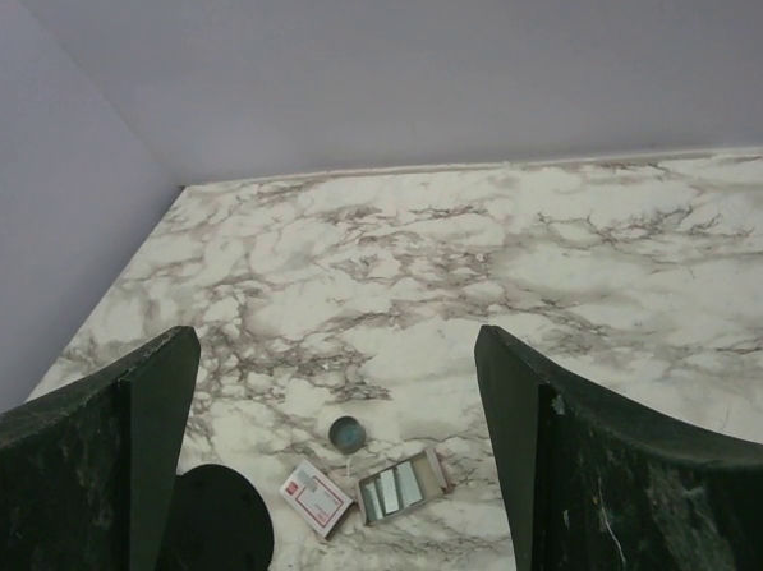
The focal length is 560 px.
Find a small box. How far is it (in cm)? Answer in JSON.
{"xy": [312, 493], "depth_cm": 49.4}
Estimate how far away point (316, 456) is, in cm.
53.0
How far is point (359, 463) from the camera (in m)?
0.51
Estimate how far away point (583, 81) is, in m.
0.58
